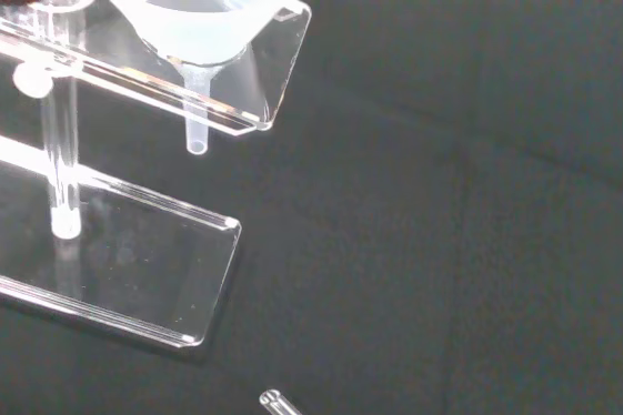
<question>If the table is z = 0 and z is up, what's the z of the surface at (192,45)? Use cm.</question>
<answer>Roughly 20.0 centimeters.</answer>
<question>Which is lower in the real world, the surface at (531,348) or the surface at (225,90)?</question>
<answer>The surface at (531,348).</answer>
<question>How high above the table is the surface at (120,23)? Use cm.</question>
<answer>Roughly 18.9 centimeters.</answer>
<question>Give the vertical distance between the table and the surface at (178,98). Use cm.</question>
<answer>Roughly 18.6 centimeters.</answer>
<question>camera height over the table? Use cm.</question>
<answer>Roughly 37.9 centimeters.</answer>
